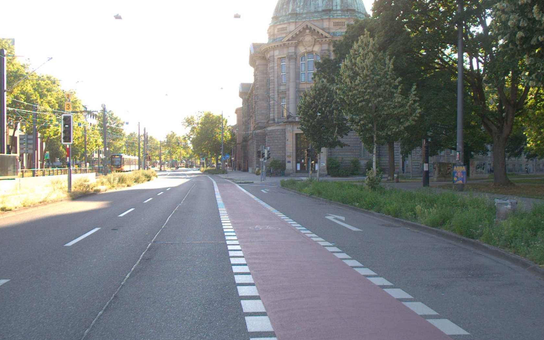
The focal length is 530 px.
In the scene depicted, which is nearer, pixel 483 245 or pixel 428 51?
pixel 483 245

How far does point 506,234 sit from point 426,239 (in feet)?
6.45

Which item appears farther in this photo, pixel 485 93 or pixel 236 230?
pixel 485 93

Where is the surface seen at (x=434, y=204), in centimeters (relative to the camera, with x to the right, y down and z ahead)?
(523, 105, 1686)

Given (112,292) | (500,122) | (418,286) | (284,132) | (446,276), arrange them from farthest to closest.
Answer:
(284,132)
(500,122)
(446,276)
(418,286)
(112,292)

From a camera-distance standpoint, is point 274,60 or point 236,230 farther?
point 274,60

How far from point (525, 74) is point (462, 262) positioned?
14.9 feet

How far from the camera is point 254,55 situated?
78802 mm

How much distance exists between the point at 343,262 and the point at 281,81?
2583 inches

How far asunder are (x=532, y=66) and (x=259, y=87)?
69.2 m

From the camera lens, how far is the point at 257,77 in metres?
79.5

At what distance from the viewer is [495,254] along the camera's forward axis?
380 inches

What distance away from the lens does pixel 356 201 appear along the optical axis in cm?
2001

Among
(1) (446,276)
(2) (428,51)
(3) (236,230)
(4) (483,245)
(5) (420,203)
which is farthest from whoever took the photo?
(2) (428,51)

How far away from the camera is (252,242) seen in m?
10.4

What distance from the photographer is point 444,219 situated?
1364 centimetres

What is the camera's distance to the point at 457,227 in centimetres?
1198

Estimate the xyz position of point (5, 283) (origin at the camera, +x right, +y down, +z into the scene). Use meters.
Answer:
(-3.30, 1.34, 6.57)

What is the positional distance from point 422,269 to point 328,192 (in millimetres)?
16671

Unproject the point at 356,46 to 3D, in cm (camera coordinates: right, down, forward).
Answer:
(384, -536, 2391)

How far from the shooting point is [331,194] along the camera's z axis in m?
24.4

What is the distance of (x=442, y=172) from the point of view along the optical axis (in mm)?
40820

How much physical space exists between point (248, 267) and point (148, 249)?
2.38 meters
